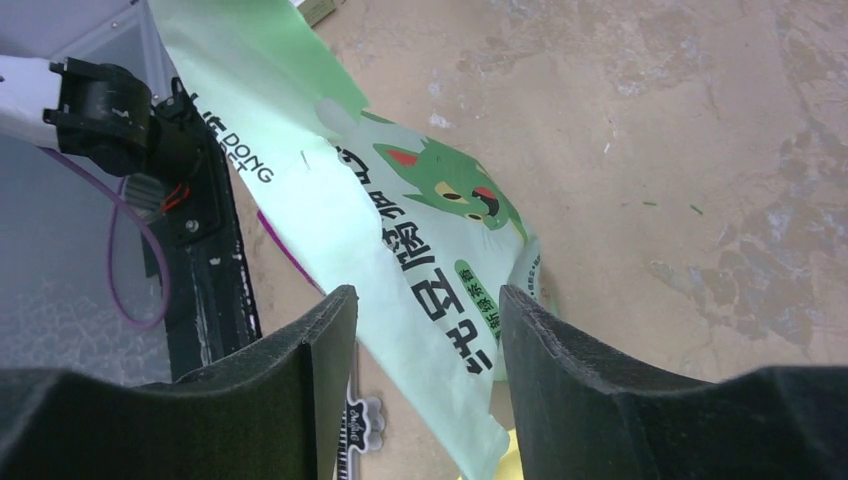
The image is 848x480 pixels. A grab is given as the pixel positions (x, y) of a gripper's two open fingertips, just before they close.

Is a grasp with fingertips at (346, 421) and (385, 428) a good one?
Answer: Yes

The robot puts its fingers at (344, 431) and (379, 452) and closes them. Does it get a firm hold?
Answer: Yes

